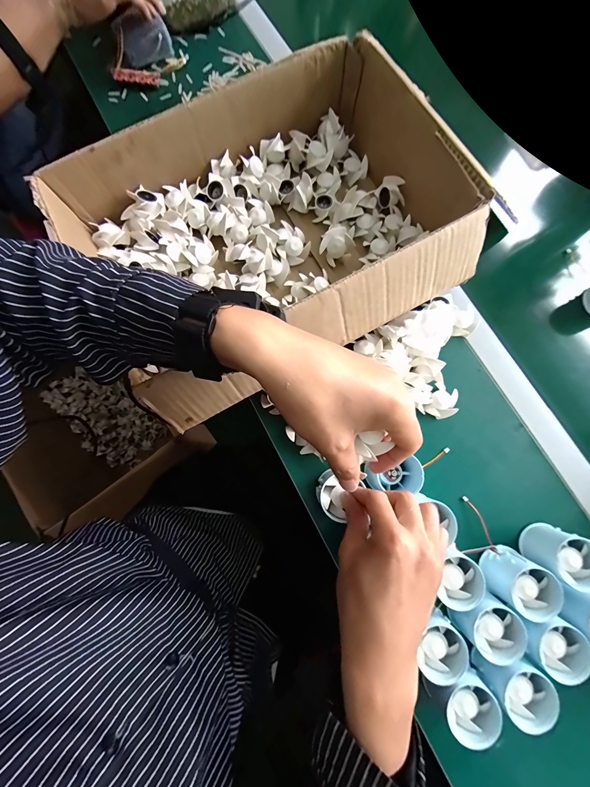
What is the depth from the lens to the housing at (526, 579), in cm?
31.2
